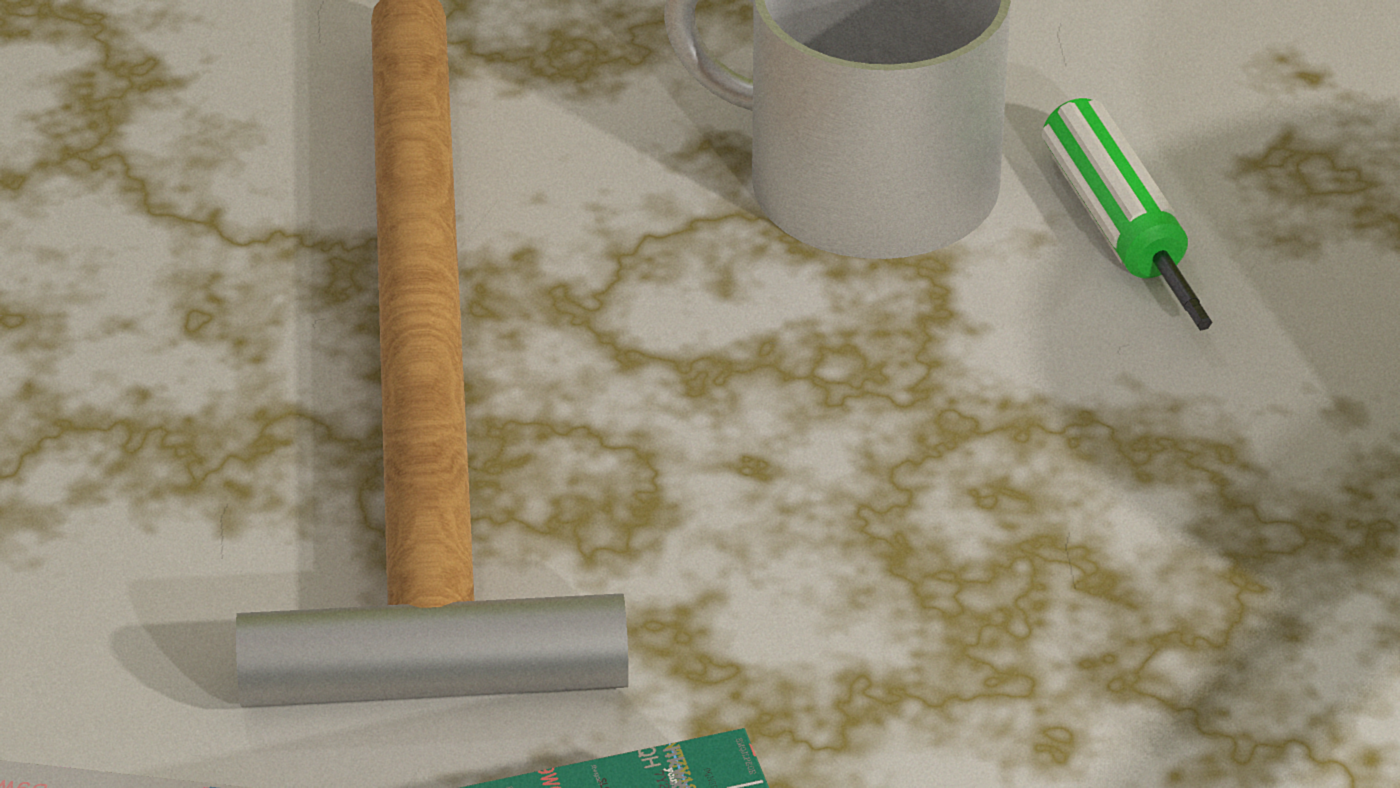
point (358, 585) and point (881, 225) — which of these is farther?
point (881, 225)

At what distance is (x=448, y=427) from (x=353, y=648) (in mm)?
96

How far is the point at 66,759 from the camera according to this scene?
1.25 metres

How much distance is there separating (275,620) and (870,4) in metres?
0.32

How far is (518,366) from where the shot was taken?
4.496ft

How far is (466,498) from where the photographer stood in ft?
4.27

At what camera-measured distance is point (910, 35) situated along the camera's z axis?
1.45 metres

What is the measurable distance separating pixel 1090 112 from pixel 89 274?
0.33 meters

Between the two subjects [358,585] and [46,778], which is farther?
[358,585]

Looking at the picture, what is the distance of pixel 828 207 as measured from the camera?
1400mm

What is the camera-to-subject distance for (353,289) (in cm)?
139.8

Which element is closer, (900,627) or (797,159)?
(900,627)

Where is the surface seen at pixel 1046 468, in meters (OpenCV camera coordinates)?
(0.105, 0.022, 1.336)

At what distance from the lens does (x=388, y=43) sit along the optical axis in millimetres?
1455

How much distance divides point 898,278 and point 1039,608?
15.3 centimetres

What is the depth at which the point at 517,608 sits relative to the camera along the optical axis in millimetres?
1253

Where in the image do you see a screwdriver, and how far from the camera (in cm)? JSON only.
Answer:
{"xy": [1121, 196], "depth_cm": 139.7}

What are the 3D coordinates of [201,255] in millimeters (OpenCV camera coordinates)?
(-159, -44, 1411)
